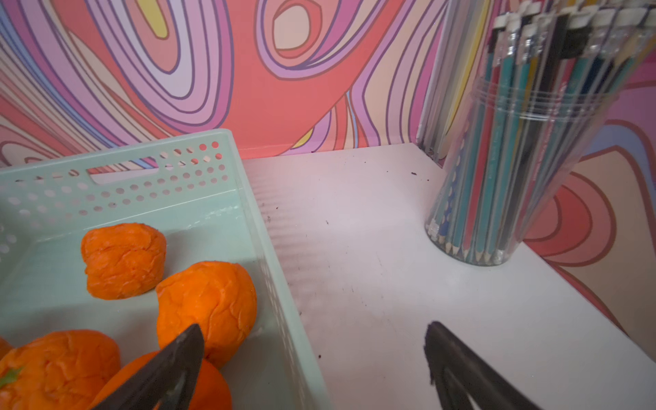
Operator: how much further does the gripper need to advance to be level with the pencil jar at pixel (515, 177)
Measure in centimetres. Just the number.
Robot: 10.1
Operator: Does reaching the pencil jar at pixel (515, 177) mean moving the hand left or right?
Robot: right
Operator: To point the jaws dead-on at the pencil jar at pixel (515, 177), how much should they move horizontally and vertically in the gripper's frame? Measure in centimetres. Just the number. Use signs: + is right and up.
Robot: [14.8, 2.8]
